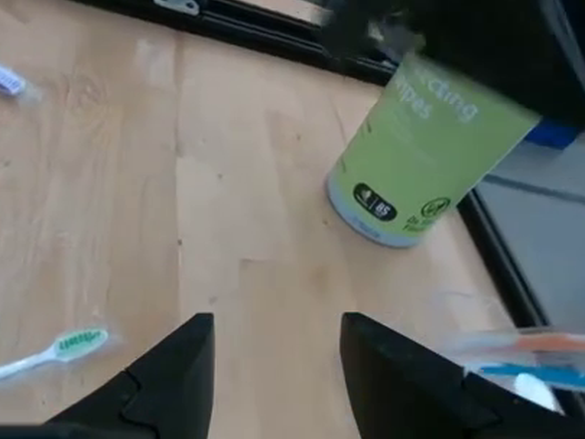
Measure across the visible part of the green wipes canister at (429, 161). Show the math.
True span ~ 9.6 cm
Opposite edges: (366, 120), (470, 188)
Span in the image = sqrt((470 - 366)**2 + (188 - 120)**2) = 124 px
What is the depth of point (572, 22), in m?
0.198
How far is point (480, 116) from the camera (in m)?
0.309
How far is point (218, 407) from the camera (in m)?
0.276
